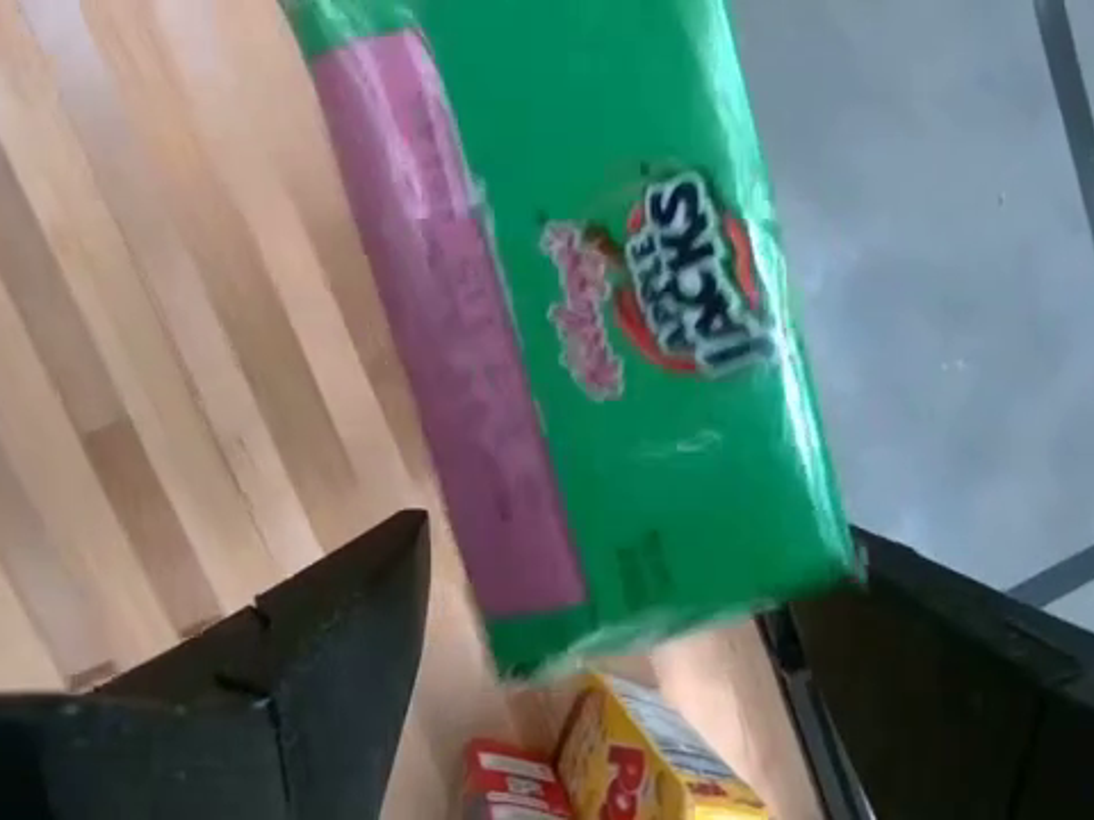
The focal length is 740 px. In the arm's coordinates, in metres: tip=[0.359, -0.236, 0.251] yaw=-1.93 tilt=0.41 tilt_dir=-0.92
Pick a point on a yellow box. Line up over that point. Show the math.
Yellow box: pixel (639, 771)
Going straight down, the gripper lands at: (616, 535)
Error right in the image: about 0.072 m
Error up in the image: about -0.134 m
Image right, in the arm's axes = (cos(yaw), sin(yaw)) = (cos(-1.93), sin(-1.93)) = (-0.352, -0.936)
Image up, in the arm's axes = (-sin(yaw), cos(yaw)) = (0.936, -0.352)
Move = error right * image right + error up * image up = 0.072 * (-0.352, -0.936) + (-0.134) * (0.936, -0.352) = (-0.151, -0.020) m
Target = tip + move = (0.359, -0.236) + (-0.151, -0.020) = (0.208, -0.256) m
Distance to move = sqrt((-0.151)^2 + (-0.020)^2) = 0.152 m
Lined up before moving (within 0.02 m)? 0.152 >= 0.02, so no
